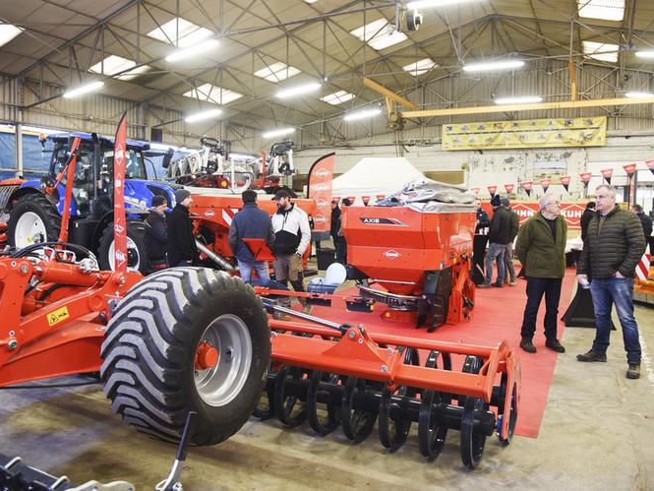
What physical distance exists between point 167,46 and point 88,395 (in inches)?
556

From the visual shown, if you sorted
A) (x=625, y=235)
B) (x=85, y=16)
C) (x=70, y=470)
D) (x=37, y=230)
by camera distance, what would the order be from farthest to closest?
(x=85, y=16) > (x=37, y=230) > (x=625, y=235) > (x=70, y=470)

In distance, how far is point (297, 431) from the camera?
3688mm

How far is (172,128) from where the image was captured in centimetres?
2307

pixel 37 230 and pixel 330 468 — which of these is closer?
pixel 330 468

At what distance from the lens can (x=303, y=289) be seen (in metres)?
8.40

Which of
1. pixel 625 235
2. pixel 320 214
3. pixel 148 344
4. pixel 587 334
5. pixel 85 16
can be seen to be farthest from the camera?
pixel 85 16

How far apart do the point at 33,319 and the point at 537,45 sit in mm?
23900

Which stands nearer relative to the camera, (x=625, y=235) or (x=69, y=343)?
(x=69, y=343)

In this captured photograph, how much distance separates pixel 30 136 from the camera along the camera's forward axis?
1769cm

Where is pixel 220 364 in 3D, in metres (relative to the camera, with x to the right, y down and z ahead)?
(-0.57, 0.64, 2.91)

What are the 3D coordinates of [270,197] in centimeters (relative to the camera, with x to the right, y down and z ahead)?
(-103, -88, 993)

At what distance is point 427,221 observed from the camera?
6.28 m

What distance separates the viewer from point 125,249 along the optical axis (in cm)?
439

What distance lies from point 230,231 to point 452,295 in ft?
10.0

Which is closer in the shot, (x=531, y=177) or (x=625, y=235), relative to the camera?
(x=625, y=235)

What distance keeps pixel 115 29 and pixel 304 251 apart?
10935 millimetres

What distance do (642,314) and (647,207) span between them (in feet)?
45.1

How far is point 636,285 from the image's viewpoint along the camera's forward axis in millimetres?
9141

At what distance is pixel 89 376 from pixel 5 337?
215 centimetres

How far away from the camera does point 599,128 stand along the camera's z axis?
22.2 m

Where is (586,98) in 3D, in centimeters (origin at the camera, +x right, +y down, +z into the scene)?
(1068, -603, 2244)

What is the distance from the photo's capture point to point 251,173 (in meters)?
10.8
